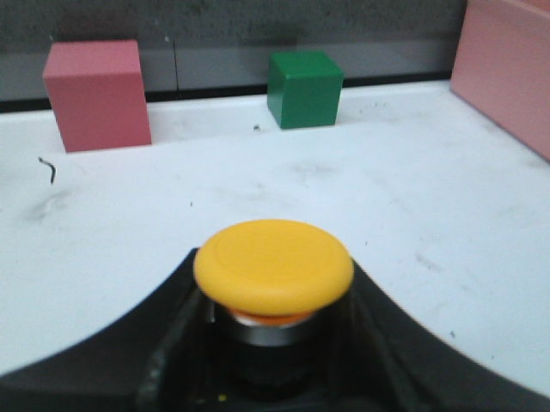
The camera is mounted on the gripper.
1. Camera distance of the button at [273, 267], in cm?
10.0 cm
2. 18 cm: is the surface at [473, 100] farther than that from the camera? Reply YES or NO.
YES
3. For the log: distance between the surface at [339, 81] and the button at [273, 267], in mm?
257 mm
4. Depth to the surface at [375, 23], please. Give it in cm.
38.2 cm
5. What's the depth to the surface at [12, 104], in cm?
34.8 cm
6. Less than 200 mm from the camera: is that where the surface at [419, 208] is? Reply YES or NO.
NO
